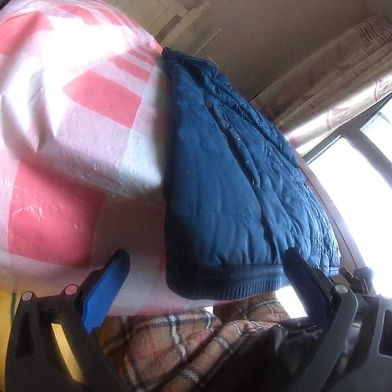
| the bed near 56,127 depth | 6.2 cm |
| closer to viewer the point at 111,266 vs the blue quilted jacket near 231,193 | the point at 111,266 |
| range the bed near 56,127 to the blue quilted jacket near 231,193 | 10.4 cm |
